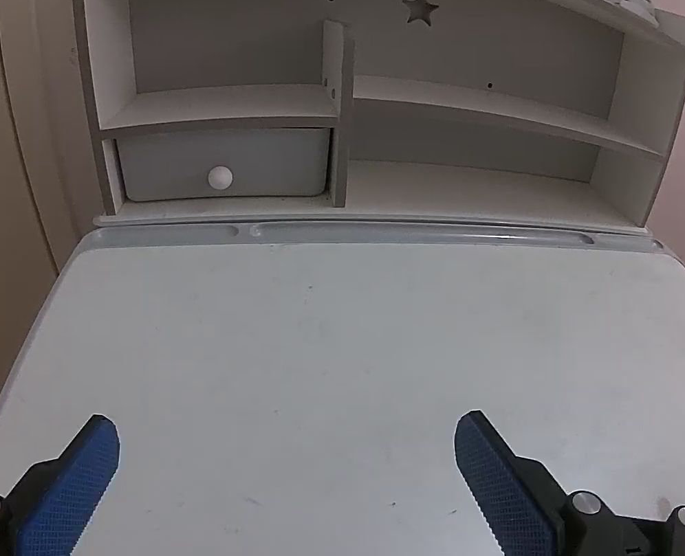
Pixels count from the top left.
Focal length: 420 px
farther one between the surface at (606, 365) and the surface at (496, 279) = surface at (496, 279)
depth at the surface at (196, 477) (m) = 0.206
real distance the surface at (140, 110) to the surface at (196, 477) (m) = 0.388
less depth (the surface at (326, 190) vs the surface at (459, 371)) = surface at (459, 371)
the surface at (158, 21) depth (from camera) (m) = 0.417
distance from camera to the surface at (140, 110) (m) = 0.405
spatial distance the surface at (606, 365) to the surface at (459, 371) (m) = 0.147
